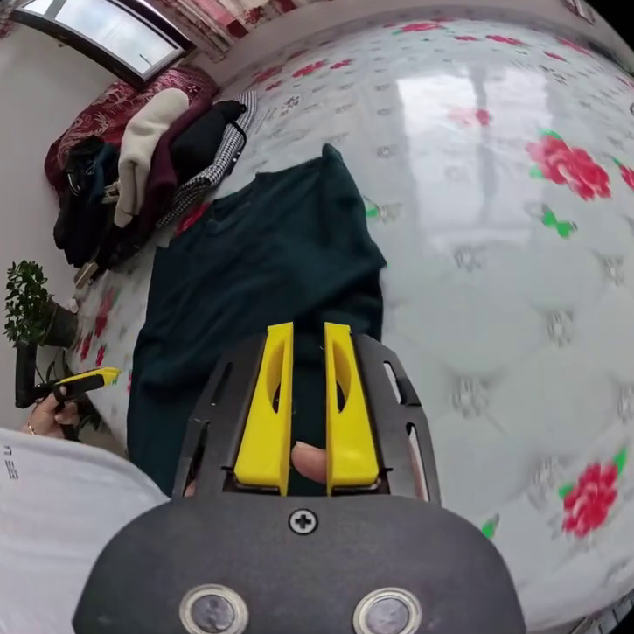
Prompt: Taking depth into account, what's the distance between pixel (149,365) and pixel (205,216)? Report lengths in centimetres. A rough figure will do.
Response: 31 centimetres.

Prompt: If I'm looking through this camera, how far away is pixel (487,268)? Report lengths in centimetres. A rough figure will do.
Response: 20 centimetres.

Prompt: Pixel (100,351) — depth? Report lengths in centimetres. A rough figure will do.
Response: 56 centimetres.

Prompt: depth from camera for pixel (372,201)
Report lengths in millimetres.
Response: 284 millimetres.

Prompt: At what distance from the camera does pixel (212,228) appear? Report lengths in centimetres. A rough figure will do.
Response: 42 centimetres.

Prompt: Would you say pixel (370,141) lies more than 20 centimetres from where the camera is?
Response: Yes.

